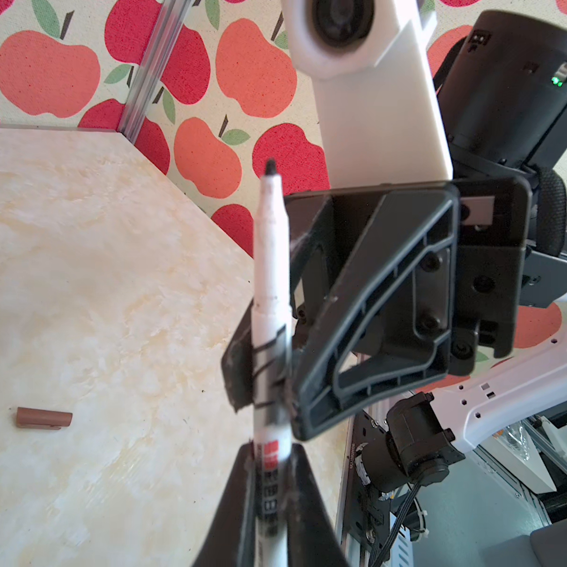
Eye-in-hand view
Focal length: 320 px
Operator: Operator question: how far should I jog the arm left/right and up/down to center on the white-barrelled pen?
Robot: Right: 0.0cm, up: 4.0cm
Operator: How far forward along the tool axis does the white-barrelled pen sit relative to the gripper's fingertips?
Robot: 0.5cm
